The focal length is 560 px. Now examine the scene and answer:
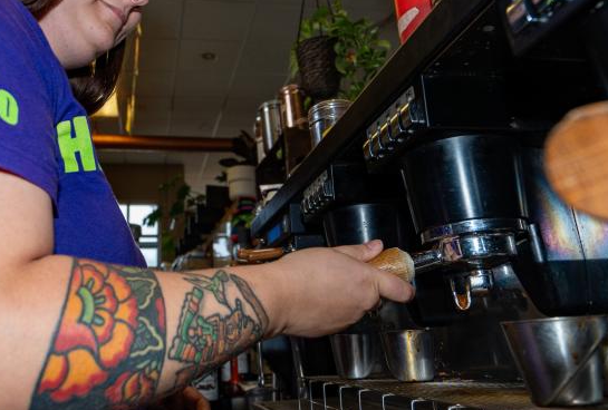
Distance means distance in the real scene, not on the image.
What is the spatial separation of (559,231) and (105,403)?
2.09ft

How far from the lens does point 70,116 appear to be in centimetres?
55

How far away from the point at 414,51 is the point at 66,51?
0.47 metres

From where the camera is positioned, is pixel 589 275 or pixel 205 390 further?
pixel 205 390

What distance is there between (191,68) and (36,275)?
176 inches

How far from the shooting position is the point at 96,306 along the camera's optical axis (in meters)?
0.40

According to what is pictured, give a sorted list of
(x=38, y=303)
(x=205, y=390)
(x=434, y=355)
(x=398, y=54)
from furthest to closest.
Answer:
(x=205, y=390), (x=434, y=355), (x=398, y=54), (x=38, y=303)

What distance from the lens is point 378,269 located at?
2.32 feet

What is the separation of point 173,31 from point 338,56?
253 cm

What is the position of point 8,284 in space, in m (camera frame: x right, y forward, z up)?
(-0.19, 0.35, -0.05)

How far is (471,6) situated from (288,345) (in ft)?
3.85

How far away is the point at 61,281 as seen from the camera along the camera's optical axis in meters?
0.38

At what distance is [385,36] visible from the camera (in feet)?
15.2

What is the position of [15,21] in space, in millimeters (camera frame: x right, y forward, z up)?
(-257, 455, 163)

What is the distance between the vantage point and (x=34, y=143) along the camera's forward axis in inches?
15.8

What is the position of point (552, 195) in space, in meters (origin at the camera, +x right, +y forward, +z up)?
(0.33, 0.83, 0.02)

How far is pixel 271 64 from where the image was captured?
465 centimetres

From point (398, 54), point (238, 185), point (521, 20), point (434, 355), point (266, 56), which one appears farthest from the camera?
point (266, 56)

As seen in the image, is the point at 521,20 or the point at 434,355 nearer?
the point at 521,20

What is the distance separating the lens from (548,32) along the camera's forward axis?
19.1 inches

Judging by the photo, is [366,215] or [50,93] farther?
[366,215]

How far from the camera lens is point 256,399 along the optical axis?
1.74m

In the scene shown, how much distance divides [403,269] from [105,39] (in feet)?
1.69
